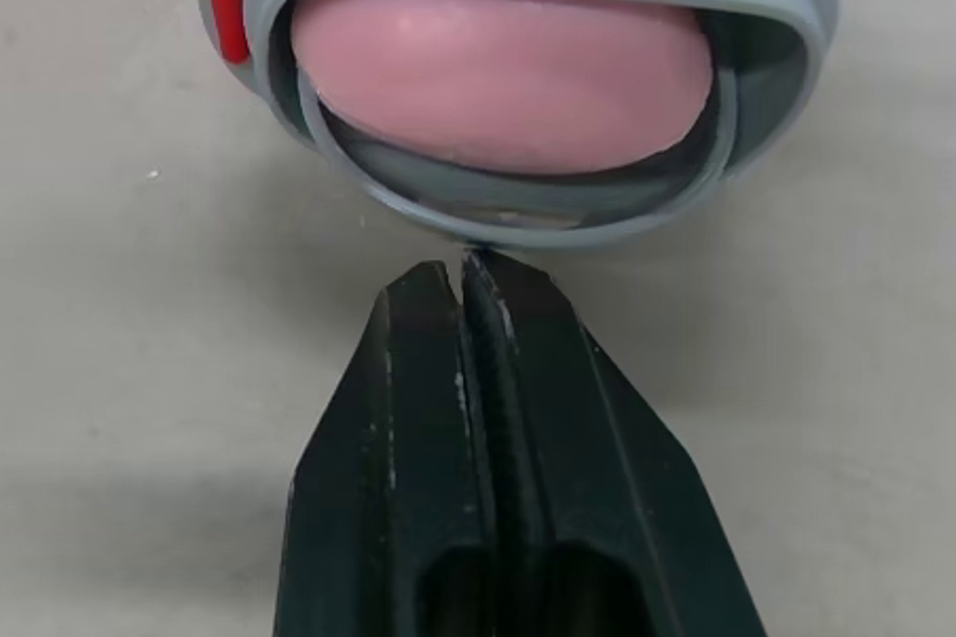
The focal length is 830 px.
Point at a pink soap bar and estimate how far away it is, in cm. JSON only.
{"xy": [479, 77], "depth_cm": 8.3}
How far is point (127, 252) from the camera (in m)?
0.118
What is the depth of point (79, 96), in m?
0.127
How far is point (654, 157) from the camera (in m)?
0.094
